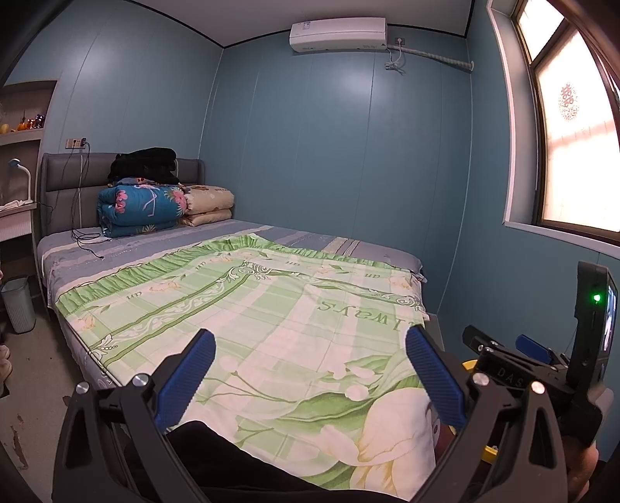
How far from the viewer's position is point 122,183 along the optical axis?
1160 millimetres

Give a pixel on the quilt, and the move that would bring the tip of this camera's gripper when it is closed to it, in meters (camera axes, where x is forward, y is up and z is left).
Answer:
(271, 310), offset (0.567, -0.107, 0.114)

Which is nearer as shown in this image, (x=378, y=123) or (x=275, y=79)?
(x=378, y=123)

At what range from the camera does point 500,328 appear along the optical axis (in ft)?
2.269

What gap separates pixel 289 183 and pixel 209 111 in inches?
58.13

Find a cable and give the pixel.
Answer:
(87, 240)

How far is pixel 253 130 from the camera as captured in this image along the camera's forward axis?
2.081 m

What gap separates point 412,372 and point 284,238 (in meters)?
1.386

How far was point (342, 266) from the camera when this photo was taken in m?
1.117

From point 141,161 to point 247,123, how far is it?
47.68 inches

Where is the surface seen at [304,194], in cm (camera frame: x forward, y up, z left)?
(204.2, 60.2, 4.9)

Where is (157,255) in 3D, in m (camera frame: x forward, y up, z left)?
(1.014, 0.040, 0.760)

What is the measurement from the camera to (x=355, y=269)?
1093 millimetres

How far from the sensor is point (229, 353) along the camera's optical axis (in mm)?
474

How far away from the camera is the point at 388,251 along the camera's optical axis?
1.688 metres

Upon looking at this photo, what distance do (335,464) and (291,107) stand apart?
2397 mm

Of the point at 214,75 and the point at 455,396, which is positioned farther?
the point at 214,75

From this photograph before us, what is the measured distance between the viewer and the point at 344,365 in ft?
1.601

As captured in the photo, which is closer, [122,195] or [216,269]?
[216,269]
